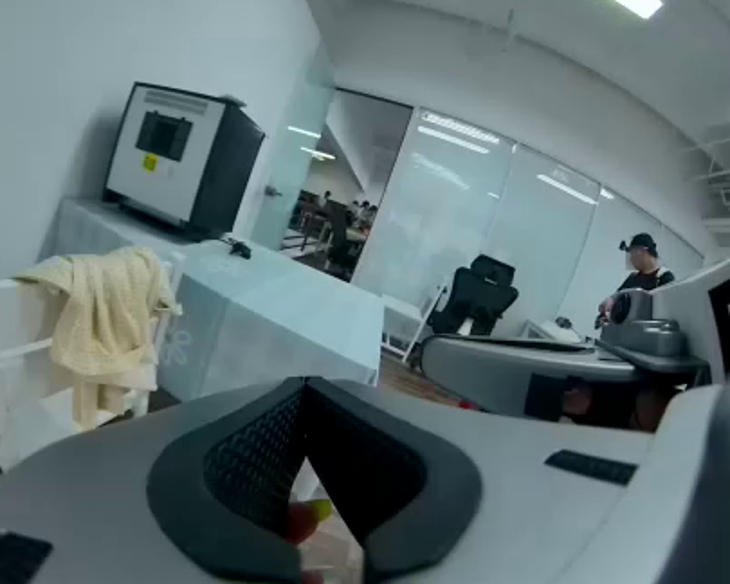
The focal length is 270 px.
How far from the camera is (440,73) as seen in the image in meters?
2.23

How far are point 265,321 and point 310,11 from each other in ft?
7.97

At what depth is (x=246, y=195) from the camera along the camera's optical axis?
1.73 m

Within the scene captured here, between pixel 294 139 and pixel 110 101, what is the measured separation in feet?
5.71

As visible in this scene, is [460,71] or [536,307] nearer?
[460,71]

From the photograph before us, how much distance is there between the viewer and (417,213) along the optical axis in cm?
277.3

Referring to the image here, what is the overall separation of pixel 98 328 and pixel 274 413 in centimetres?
36.5

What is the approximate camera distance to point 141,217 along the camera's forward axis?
770 mm

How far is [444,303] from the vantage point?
2956 mm

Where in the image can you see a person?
(637,265)

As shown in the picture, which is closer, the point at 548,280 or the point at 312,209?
the point at 548,280

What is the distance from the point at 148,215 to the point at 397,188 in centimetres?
239.5

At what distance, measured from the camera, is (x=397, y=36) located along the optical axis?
2122 mm

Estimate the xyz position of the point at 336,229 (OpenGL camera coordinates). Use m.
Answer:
(-0.369, 0.821, -3.530)

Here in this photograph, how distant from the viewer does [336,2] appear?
1.83m

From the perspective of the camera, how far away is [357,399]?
9.6 cm

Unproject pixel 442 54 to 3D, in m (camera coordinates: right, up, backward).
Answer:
(0.921, 2.329, -2.167)

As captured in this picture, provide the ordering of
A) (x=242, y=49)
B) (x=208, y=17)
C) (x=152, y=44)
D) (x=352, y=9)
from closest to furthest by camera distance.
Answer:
(x=152, y=44)
(x=208, y=17)
(x=242, y=49)
(x=352, y=9)
